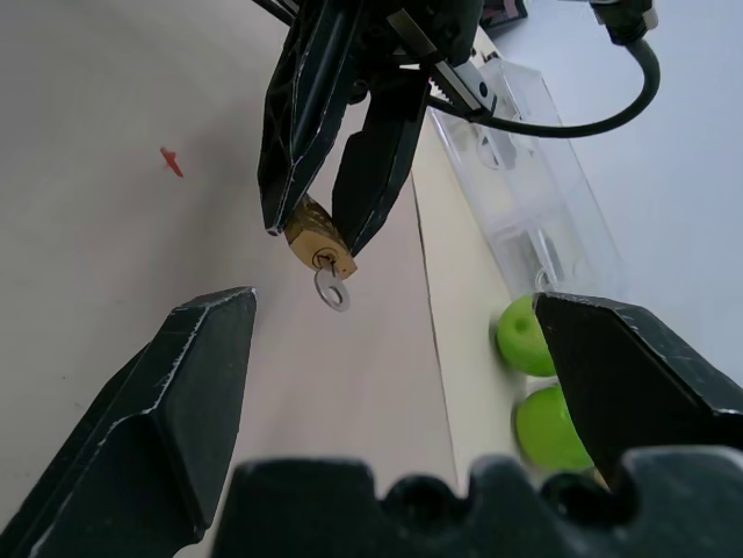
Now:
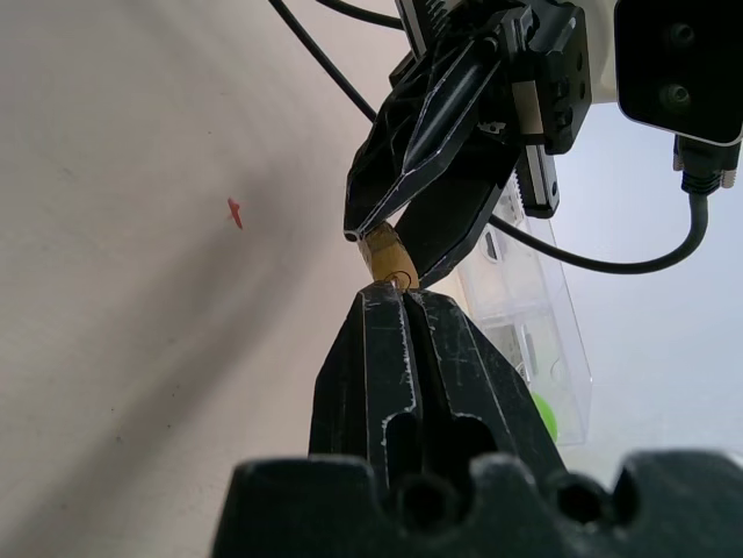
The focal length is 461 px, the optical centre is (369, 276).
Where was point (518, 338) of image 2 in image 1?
[534, 246]
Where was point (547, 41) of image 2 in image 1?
out of view
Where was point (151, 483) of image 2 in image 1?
hidden
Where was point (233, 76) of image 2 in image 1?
[148, 23]
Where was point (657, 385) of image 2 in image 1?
[703, 268]
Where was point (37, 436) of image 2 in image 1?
out of view
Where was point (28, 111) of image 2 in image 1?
out of view
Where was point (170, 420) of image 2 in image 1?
hidden
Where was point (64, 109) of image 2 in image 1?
out of view
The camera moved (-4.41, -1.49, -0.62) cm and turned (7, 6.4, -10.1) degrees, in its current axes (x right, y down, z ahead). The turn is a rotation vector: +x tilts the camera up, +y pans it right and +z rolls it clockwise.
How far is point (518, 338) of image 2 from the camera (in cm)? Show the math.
Match in image 1: (534, 246)
Lens distortion: small
Without the rotation = (534, 246) rotated by (-7, -6.4, 10.1) degrees = (476, 326)
Parallax in x = 476 - 518 = -42 px
Pixels from centre = 476 - 369 = 107 px
Depth = (focal length × move right - pixels from centre × move ahead) / parallax = (461 × (-4.41) - 107 × (-0.62)) / (-42) = (-2033.01 - (-66.34)) / (-42) = -1966.67 / (-42) = 46.8 cm
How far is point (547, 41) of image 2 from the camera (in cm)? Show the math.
Match in image 1: out of view, so can't triangulate
Estimated depth ≈ 12.8 cm
